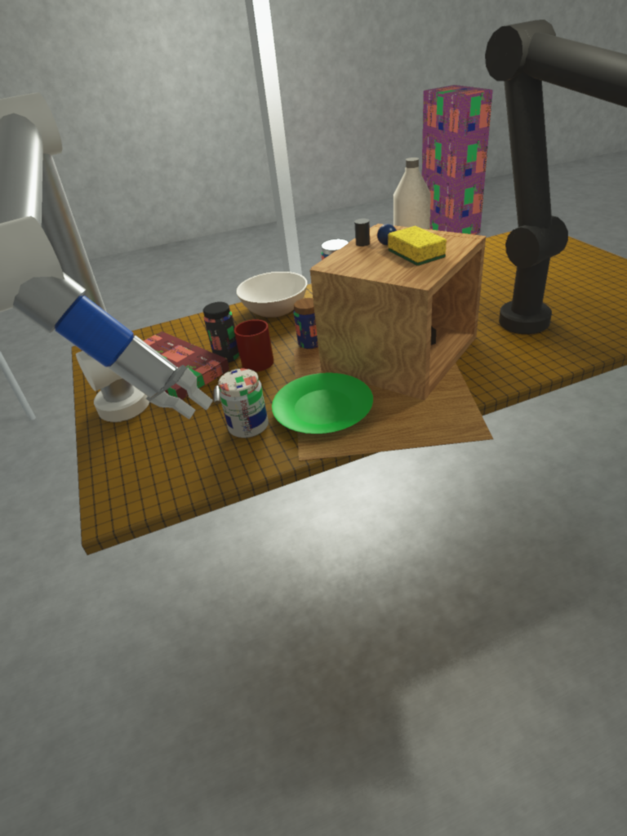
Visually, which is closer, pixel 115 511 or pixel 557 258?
pixel 115 511

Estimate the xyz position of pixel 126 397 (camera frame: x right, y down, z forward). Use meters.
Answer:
(-0.372, -0.042, 1.065)

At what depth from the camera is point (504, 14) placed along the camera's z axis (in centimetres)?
374.4

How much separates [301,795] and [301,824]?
0.050 meters

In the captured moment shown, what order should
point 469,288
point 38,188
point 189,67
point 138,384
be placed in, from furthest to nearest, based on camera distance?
point 189,67 → point 469,288 → point 38,188 → point 138,384

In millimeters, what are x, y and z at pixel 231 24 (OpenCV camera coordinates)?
(-510, -2443, 3320)

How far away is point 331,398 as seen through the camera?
104.5 centimetres

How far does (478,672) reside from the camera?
127.2 cm

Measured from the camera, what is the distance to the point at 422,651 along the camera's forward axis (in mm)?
1326

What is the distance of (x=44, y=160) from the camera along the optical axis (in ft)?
2.546

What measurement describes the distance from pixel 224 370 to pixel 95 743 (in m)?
0.913

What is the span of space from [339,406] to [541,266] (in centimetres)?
51.1

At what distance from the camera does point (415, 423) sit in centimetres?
96.6

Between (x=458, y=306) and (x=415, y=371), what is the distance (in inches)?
9.60

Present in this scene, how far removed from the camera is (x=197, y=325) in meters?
1.365

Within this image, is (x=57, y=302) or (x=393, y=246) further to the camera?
(x=393, y=246)

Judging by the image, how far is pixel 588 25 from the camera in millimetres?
3956
